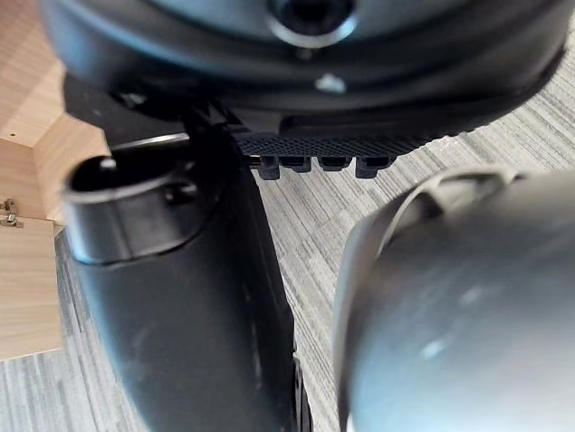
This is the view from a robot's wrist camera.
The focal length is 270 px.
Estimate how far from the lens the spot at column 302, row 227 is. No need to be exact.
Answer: 0.64 m
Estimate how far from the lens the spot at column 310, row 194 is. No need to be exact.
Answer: 0.64 m
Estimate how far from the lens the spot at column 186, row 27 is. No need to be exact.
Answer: 0.04 m
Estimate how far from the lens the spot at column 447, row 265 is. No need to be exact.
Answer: 0.10 m
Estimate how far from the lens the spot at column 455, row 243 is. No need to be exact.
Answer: 0.11 m
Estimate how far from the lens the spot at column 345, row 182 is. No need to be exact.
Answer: 0.61 m
